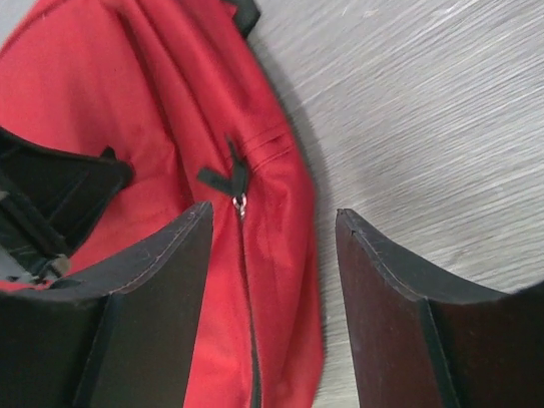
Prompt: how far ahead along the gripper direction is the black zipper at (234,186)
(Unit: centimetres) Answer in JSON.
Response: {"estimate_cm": 6.9}

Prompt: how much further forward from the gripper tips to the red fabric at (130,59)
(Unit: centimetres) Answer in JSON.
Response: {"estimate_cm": 15.0}

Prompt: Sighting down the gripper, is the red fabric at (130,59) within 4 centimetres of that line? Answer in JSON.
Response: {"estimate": false}

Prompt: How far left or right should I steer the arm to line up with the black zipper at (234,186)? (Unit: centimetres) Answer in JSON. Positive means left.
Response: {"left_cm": 2.6}

